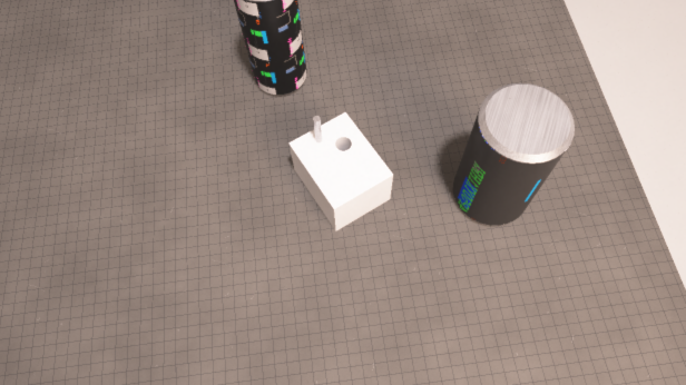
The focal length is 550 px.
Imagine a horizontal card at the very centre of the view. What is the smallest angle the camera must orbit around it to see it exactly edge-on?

approx. 65 degrees

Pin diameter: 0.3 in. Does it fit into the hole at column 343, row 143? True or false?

true

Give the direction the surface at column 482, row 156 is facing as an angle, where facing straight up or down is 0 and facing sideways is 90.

approx. 90 degrees

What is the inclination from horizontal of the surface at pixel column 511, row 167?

approx. 90 degrees

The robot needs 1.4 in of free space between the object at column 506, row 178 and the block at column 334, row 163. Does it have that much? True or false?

true

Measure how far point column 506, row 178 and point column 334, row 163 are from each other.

approx. 5.4 in

